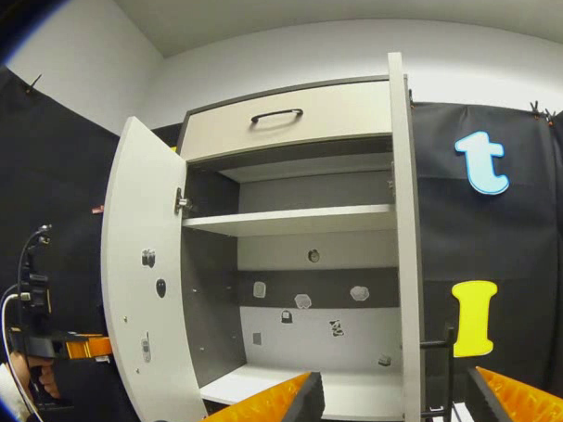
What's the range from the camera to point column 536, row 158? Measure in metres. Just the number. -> 0.607
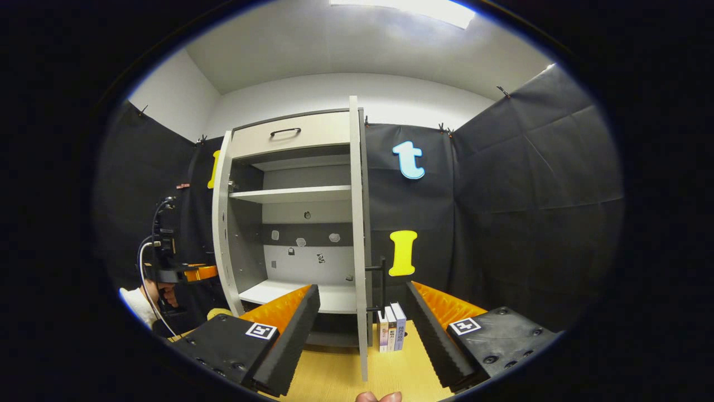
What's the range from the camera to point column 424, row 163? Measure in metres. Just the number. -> 0.821
